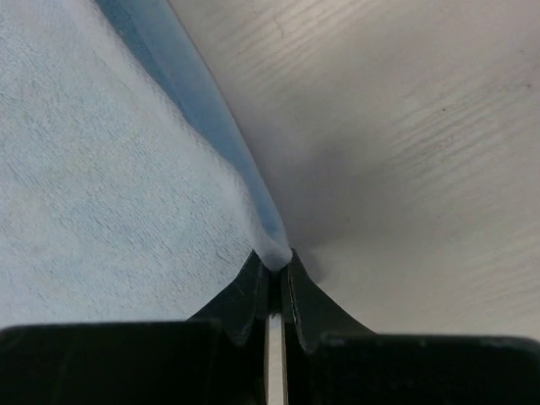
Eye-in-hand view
[request] Could you tell me how far apart the spot at pixel column 330, row 150 and the spot at pixel column 191, row 277 really are in cm?
[reply] Approximately 8.1 centimetres.
[request] Could you tell me how far apart the spot at pixel column 99, row 222 and the spot at pixel column 313, row 296 really are in cm?
[reply] Approximately 11.0 centimetres.
[request] Could you tell me how far apart the spot at pixel column 61, row 259 and the spot at pixel column 230, row 115 really are in cm?
[reply] Approximately 10.7 centimetres.
[request] Order the spot at pixel column 61, row 259 and the spot at pixel column 313, row 296 by distance to the camera: which is closest?
[reply] the spot at pixel column 313, row 296
[request] Checking: how far is the spot at pixel column 191, row 277 from my camera right now in cm?
[reply] I'd say 16.8 centimetres.
[request] Is it the spot at pixel column 330, row 150 or the spot at pixel column 99, row 222 that's closer to the camera?
[reply] Pretty sure it's the spot at pixel column 330, row 150.
[request] Say whether the spot at pixel column 304, row 236 is located less than 11 centimetres from the camera that shot this.
[reply] no
